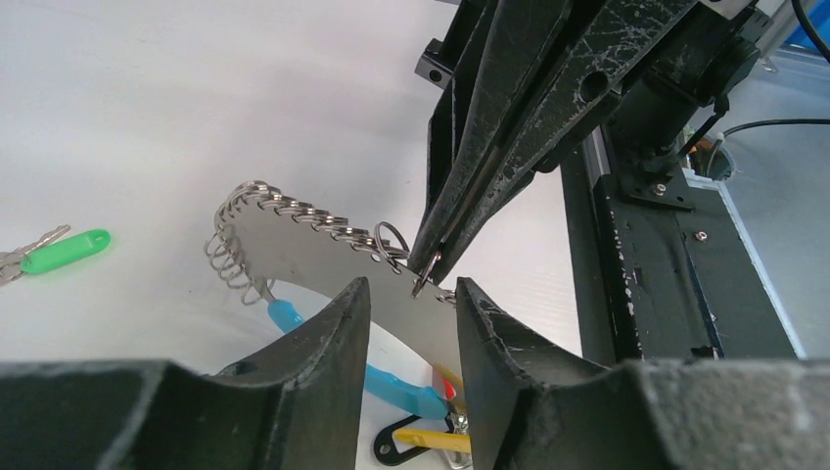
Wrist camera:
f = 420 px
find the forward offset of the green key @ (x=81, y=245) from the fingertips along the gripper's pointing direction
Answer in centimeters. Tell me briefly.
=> 9.0 cm more.
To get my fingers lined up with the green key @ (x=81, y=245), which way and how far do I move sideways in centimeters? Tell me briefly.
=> Estimate: 21.8 cm left.
